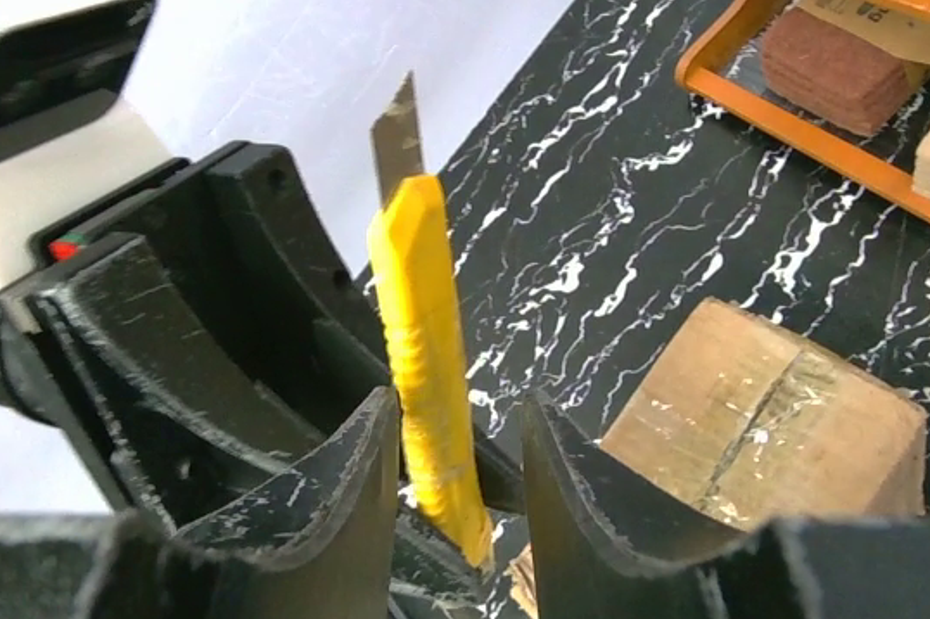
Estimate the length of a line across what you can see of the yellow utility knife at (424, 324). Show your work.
Real span ≈ 1.7 cm
Edges: (385, 330), (459, 319)
Span in pixels = √((459 − 385)² + (330 − 319)²) = 75 px
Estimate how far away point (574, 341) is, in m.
0.60
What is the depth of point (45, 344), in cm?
14.9
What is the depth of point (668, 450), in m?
0.30
